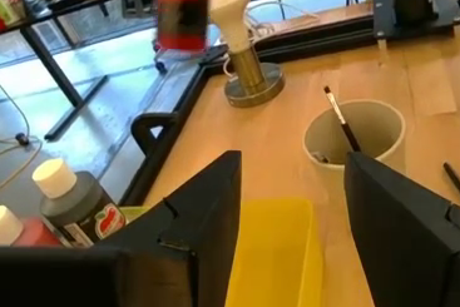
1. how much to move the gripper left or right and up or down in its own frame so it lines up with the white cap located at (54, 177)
left 170 mm and down 114 mm
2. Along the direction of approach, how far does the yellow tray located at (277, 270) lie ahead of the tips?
about 199 mm
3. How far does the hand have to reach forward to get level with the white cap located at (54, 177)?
about 184 mm
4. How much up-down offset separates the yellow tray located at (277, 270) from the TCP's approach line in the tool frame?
down 220 mm
